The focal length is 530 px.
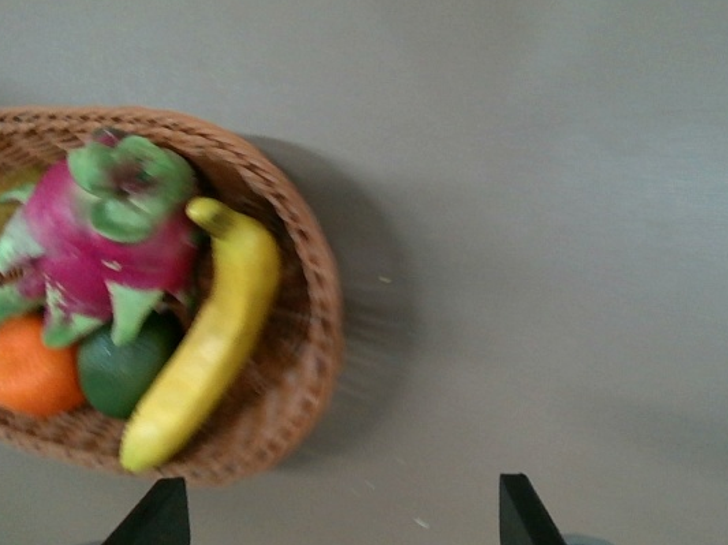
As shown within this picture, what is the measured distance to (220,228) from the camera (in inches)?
11.46

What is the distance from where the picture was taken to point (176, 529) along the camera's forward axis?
14.0cm

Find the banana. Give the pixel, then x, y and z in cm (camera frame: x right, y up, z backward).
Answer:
(206, 347), at (-9.8, -4.7, -33.2)

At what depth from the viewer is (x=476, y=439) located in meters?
0.360

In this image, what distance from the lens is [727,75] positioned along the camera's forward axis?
29.5 cm

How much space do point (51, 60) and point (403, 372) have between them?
13.75 inches

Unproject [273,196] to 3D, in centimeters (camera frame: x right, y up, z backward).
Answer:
(-5.1, 4.3, -30.2)

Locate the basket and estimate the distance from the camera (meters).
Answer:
(310, 361), 0.312 meters

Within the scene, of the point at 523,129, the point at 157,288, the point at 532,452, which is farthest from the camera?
the point at 532,452

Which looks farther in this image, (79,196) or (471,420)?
(471,420)

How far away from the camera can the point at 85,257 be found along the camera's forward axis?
0.930 feet

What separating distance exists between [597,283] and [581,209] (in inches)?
1.86

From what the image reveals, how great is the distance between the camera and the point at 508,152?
1.086 feet

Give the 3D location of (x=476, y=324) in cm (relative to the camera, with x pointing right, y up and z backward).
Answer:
(7.5, -3.5, -35.0)

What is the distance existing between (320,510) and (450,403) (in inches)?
5.37

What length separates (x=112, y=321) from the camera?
34.1 centimetres

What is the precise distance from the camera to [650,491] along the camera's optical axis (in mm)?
334

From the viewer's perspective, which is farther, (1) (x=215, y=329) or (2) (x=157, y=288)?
(1) (x=215, y=329)

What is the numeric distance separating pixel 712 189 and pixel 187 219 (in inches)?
11.98
